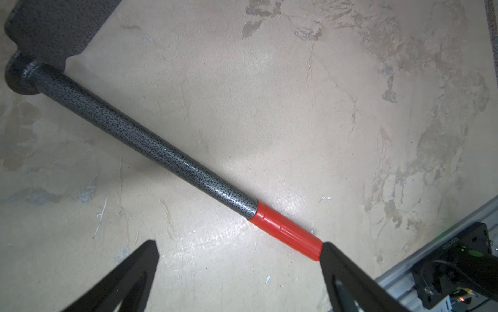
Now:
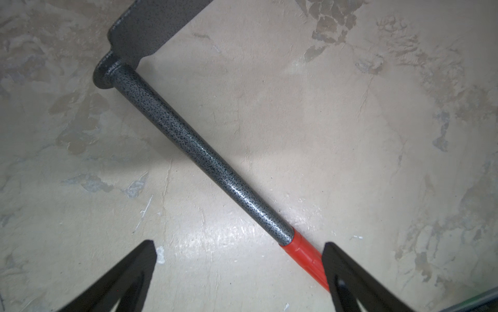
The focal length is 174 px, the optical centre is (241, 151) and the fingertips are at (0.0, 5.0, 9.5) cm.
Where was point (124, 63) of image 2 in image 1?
[42, 64]
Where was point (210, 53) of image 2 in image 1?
[143, 43]
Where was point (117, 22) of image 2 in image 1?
[11, 16]
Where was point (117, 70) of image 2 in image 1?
[35, 71]
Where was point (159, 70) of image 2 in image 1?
[90, 68]
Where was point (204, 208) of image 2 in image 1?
[166, 199]
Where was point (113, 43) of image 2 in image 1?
[18, 41]
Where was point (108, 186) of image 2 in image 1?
[56, 196]
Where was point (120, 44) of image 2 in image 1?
[29, 42]
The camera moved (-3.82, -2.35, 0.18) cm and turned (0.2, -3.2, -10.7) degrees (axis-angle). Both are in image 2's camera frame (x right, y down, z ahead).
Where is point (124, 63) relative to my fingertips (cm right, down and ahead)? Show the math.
Same point in image 1: (42, 64)
Lens distortion: small
Corrected for the turn = (42, 64) rotated by (-0.2, 3.2, 10.7) degrees = (81, 37)
Parallax in x = 81 − 124 = -43 px
Pixels from centre = 81 − 241 = -160 px
Depth = (focal length × move right − pixels from centre × move ahead) / parallax = (174 × (-3.82) − (-160) × 0.18) / (-43) = (-664.68 − (-28.8)) / (-43) = -635.88 / (-43) = 14.8 cm
Right of the camera ≈ -9.9 cm
Down from the camera ≈ -7.0 cm
From the fingertips = (right, down, depth) − fingertips = (-9.9, -7.0, 14.8) − (0.0, 5.0, 9.5) = (-9.9, -12.0, 5.3) cm
Is that point where the fingertips would close? no
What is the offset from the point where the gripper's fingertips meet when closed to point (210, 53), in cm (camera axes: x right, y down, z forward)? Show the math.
Same point in image 1: (143, 43)
Lens distortion: small
Corrected for the turn = (143, 43) rotated by (-0.2, 3.2, 10.7) degrees = (176, 32)
Parallax in x = 176 − 210 = -34 px
Pixels from centre = 176 − 241 = -65 px
Depth = (focal length × move right − pixels from centre × move ahead) / parallax = (174 × (-3.82) − (-65) × 0.18) / (-34) = (-664.68 − (-11.7)) / (-34) = -652.98 / (-34) = 19.2 cm
Right of the camera ≈ -3.4 cm
Down from the camera ≈ -10.1 cm
From the fingertips = (right, down, depth) − fingertips = (-3.4, -10.1, 19.2) − (0.0, 5.0, 9.5) = (-3.4, -15.1, 9.7) cm
Is that point where the fingertips would close? no
